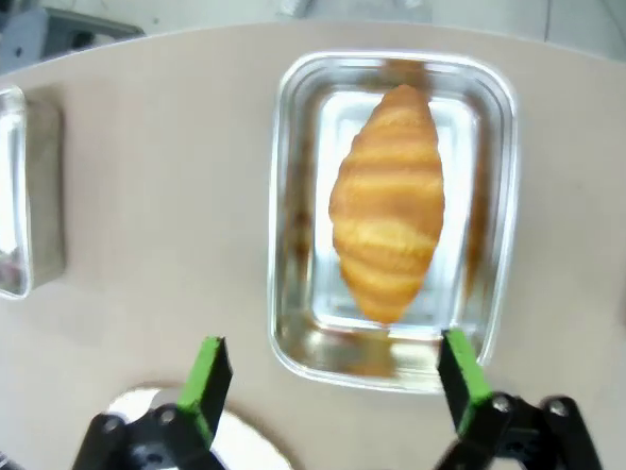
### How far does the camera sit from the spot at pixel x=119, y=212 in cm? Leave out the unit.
28.9

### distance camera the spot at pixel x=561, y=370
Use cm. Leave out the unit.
24.1

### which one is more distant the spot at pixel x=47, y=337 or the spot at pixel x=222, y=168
spot at pixel x=47, y=337

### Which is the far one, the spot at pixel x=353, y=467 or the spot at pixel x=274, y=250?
spot at pixel x=353, y=467

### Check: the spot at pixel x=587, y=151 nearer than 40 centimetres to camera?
Yes.

